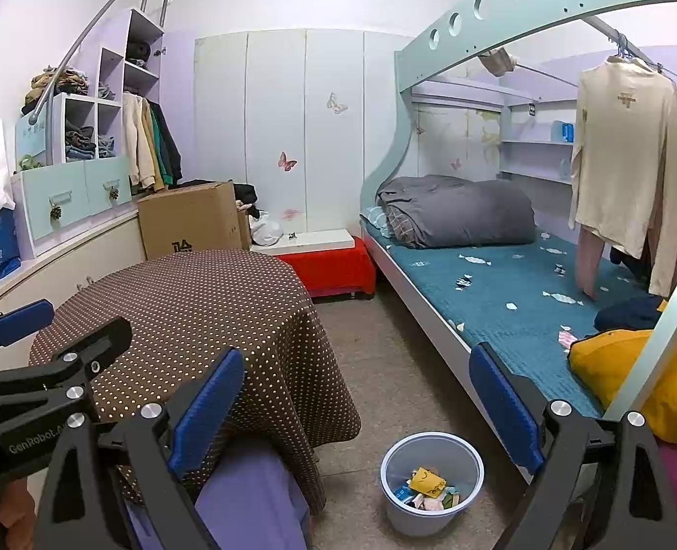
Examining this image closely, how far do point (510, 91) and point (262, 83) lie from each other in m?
1.671

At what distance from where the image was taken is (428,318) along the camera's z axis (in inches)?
41.79

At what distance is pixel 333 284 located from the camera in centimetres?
187.5

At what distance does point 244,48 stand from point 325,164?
3.397ft

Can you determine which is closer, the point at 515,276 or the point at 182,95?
the point at 515,276

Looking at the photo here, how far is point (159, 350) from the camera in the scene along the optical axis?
34.8 centimetres

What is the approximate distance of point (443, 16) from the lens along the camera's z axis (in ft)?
3.240

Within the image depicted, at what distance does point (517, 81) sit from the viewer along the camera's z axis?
1620 millimetres

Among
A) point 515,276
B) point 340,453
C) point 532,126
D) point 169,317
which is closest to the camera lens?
point 169,317

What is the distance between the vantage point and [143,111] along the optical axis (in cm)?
123.2

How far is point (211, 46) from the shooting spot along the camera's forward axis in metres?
1.497

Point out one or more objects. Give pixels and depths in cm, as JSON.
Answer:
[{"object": "trash bin", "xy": [431, 515], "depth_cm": 46.4}, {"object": "table", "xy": [193, 314], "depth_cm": 43.7}]

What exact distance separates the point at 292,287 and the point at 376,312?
133.0 cm

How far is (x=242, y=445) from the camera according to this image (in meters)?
0.417

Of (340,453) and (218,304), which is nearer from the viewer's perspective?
(218,304)

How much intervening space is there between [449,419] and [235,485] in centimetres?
90.6

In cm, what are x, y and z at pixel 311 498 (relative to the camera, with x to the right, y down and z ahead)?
(-6.9, 50.8, 54.9)

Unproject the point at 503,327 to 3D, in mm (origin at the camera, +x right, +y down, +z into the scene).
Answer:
(494, 162, 808)
